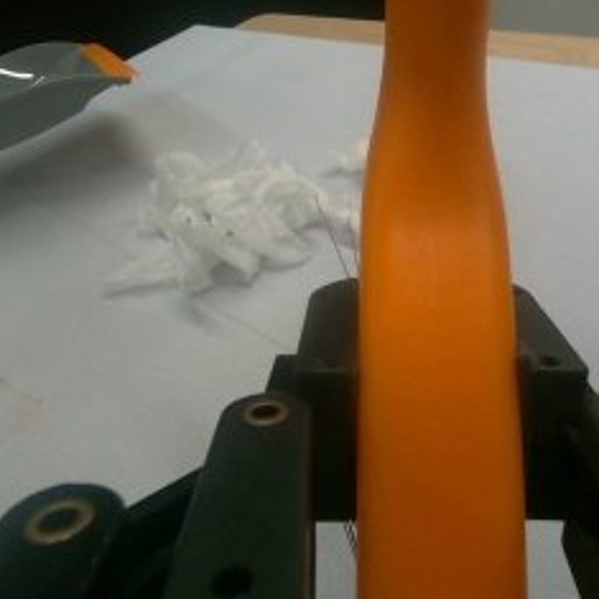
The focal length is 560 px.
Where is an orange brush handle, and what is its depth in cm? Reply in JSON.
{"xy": [439, 516], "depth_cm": 6.9}
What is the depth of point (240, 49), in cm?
55.6
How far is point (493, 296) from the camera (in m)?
0.080
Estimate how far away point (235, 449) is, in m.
0.064
